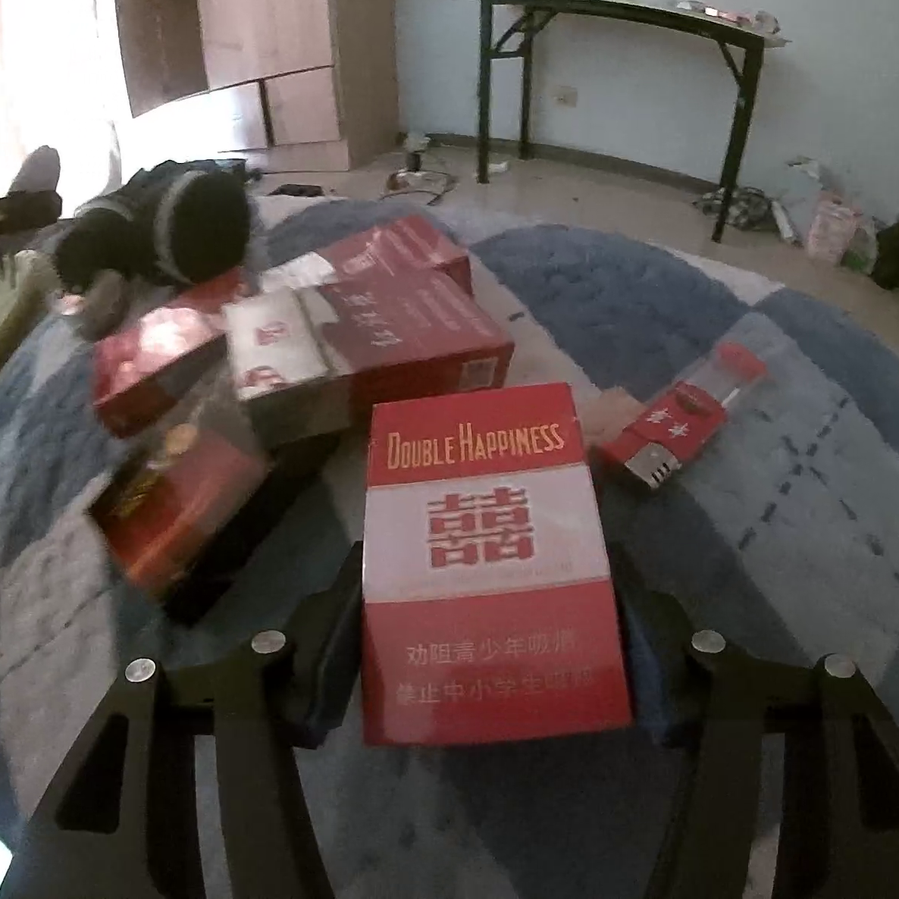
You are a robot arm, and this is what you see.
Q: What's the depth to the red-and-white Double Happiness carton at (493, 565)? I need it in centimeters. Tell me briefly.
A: 9.1 cm.
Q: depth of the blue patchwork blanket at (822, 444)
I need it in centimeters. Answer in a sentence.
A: The camera is 16.4 cm from the blue patchwork blanket at (822, 444).
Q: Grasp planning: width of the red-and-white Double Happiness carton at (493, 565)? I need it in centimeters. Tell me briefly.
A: Approximately 5.0 cm.
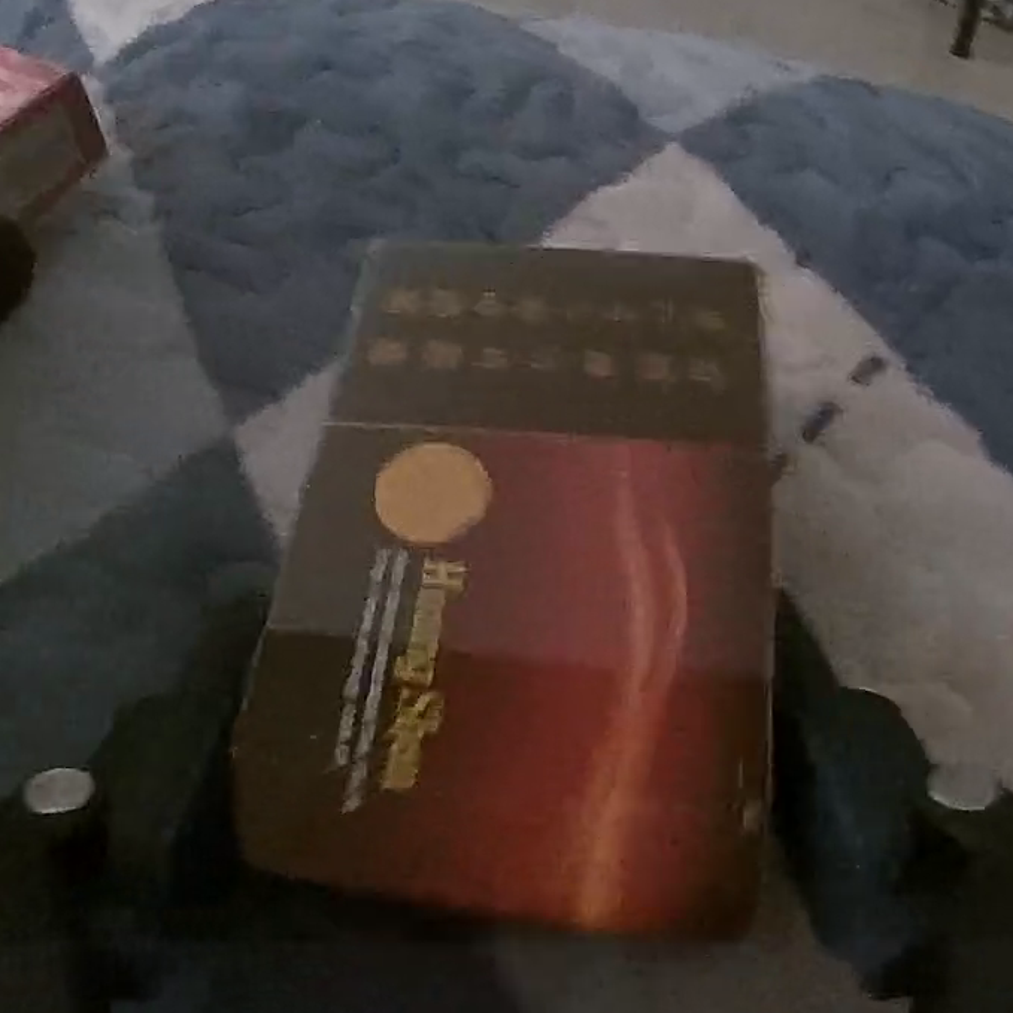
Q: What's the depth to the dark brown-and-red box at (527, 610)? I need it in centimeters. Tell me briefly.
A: 9.9 cm.
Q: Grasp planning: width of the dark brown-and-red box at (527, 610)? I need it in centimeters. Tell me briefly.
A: Approximately 5.6 cm.
